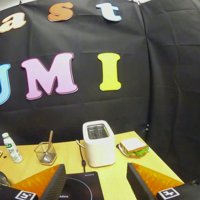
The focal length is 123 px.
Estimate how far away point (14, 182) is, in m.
0.39
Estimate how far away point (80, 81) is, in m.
0.85
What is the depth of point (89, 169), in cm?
51.0
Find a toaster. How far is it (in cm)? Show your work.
Position in the image: (99, 143)
Edges: (84, 144), (114, 142)
Span in the image = sqrt((114 - 84)^2 + (144 - 142)^2) = 30 px
True span: about 12.2 cm
Distance = focal length * true span / span in the image = 123 * 12.2 / 30 = 50.0 cm
